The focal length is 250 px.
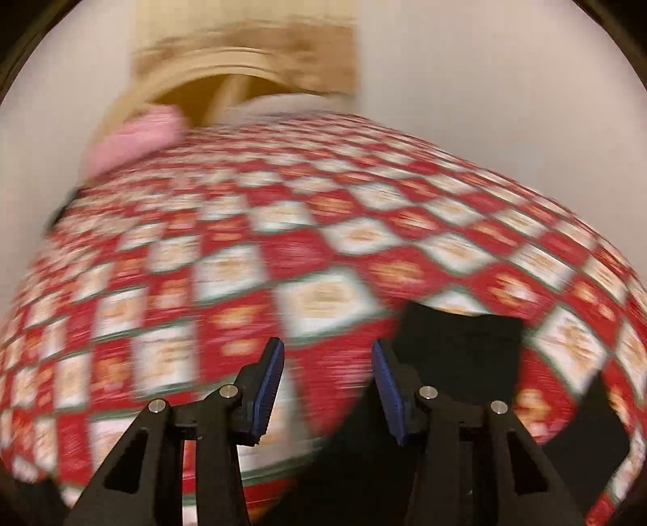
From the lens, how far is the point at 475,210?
0.371 metres

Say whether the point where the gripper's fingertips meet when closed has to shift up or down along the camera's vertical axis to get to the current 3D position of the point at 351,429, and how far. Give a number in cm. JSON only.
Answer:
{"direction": "down", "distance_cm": 6.5}

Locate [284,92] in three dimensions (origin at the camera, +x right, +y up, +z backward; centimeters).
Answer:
(-26.4, 117.0, -122.8)

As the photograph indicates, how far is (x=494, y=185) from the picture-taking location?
0.462 metres

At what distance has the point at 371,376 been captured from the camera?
0.170 meters

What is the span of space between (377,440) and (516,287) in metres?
0.228

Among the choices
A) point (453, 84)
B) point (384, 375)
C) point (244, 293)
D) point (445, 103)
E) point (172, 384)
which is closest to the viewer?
point (384, 375)

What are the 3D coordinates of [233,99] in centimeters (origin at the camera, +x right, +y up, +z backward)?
(-56.9, 109.9, -115.9)

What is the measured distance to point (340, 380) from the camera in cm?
17.2

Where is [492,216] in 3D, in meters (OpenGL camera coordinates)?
(0.287, 0.108, -0.352)

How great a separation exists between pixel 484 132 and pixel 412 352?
1.335 meters

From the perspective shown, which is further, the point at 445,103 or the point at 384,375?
the point at 445,103

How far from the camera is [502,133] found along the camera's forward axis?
832mm

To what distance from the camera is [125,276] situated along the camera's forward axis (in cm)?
30.2

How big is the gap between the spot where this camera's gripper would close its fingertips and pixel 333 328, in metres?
0.082

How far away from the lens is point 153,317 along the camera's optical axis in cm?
24.8

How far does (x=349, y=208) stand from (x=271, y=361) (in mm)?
333

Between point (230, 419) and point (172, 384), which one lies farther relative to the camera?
point (172, 384)

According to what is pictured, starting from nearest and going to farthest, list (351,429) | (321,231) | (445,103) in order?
(351,429), (321,231), (445,103)

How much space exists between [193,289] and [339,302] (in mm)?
182

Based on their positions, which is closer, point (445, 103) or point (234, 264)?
point (234, 264)

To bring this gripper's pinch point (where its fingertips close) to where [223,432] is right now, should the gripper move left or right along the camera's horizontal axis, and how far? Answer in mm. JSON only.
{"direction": "left", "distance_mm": 30}

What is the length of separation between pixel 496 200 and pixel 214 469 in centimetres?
54.9

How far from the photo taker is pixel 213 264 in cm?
30.6

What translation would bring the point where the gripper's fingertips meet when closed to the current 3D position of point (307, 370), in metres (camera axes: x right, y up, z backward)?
(-0.016, -0.035, -0.053)

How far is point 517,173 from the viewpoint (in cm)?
84.8

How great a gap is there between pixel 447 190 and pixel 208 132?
4.000 ft
